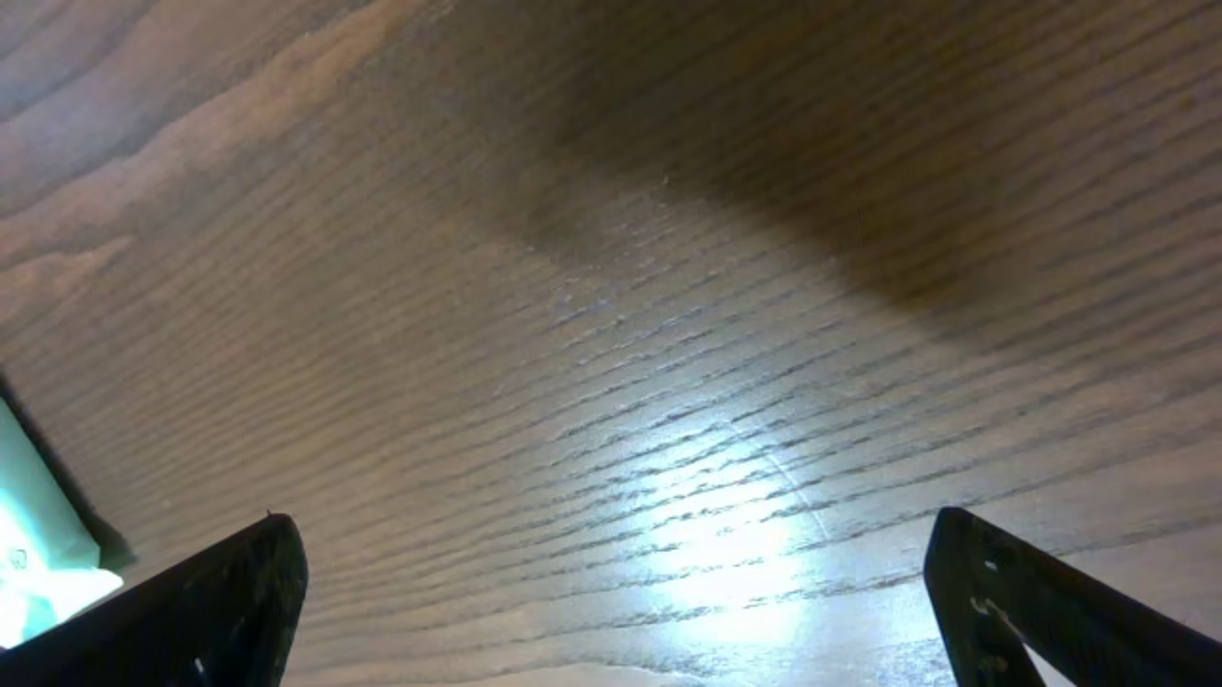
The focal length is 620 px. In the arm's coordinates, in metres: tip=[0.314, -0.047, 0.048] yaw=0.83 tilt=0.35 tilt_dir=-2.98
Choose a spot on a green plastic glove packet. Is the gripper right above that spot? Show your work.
Green plastic glove packet: pixel (52, 581)
Spot straight below the gripper: (674, 431)
Error right in the picture ≈ -0.216 m
Error up in the picture ≈ -0.075 m
Picture right, in the arm's axes = (cos(yaw), sin(yaw)) = (cos(0.83), sin(0.83)) = (0.675, 0.738)
Picture up, in the arm's axes = (-sin(yaw), cos(yaw)) = (-0.738, 0.675)
Move = error right × picture right + error up × picture up = -0.216 × (0.675, 0.738) + (-0.075) × (-0.738, 0.675) = (-0.090, -0.210) m
New position = tip + move = (0.314, -0.047) + (-0.090, -0.210) = (0.224, -0.257) m
Length of the move = √((-0.090)² + (-0.210)²) = 0.228 m
Lined up (within 0.02 m)? 0.228 ≥ 0.02, so no
